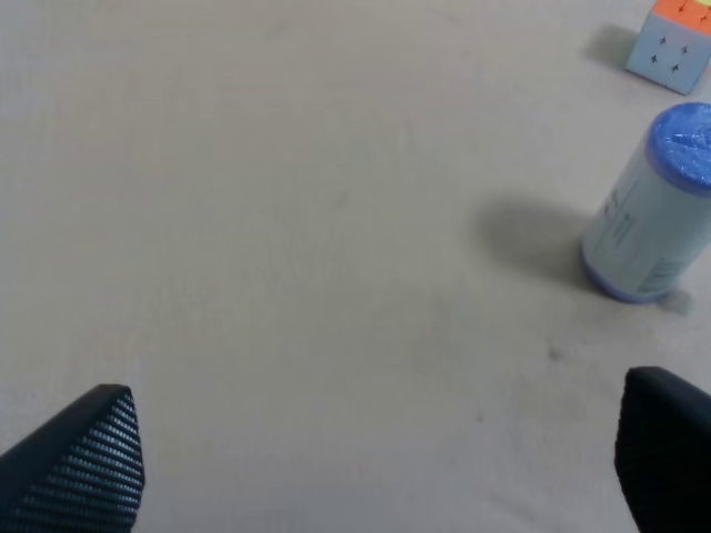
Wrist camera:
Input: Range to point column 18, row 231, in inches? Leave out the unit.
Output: 17.3
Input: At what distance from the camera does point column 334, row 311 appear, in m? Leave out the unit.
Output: 0.419
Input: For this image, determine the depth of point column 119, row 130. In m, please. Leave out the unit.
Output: 0.494
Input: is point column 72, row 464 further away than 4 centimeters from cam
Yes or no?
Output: yes
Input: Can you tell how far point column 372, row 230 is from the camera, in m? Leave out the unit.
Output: 0.456
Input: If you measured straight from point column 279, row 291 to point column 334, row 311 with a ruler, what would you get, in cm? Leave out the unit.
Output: 3.8
